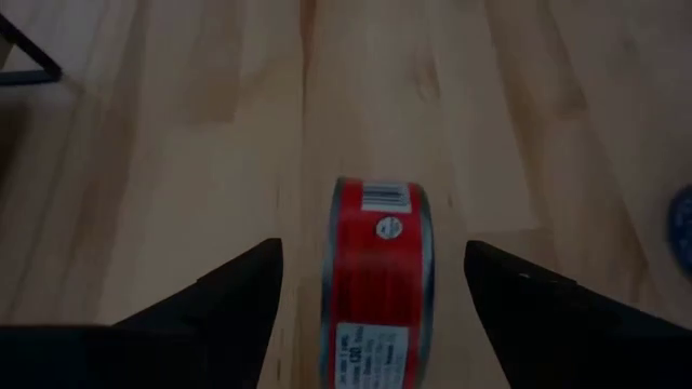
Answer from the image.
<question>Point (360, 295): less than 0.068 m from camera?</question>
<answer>no</answer>
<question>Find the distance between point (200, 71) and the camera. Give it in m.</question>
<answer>~0.251 m</answer>
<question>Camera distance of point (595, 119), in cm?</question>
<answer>~21.6 cm</answer>
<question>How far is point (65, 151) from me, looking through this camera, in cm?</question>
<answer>~23.1 cm</answer>
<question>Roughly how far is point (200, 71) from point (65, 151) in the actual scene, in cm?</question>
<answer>~10.4 cm</answer>
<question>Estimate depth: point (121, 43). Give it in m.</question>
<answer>~0.267 m</answer>
